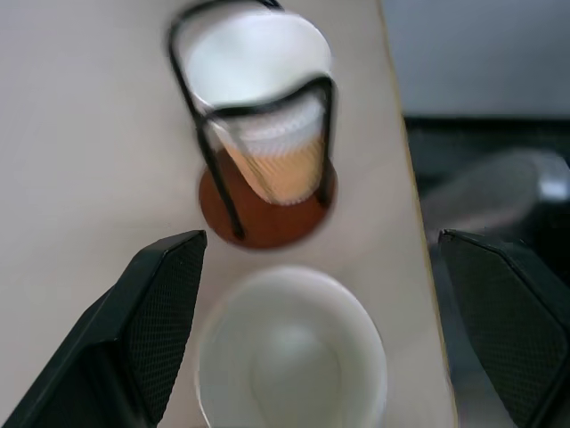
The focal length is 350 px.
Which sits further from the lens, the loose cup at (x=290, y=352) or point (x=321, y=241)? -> Looks like point (x=321, y=241).
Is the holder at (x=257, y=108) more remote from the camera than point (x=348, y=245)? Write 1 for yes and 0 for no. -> 0
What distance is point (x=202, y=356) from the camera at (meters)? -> About 0.141 m from the camera.
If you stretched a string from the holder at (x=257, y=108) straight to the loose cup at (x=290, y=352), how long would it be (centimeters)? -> 14.0 cm
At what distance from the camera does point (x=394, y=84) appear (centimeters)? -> 31.9 cm, roughly.
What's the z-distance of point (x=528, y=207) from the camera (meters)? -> Point (x=528, y=207) sits about 0.383 m away.
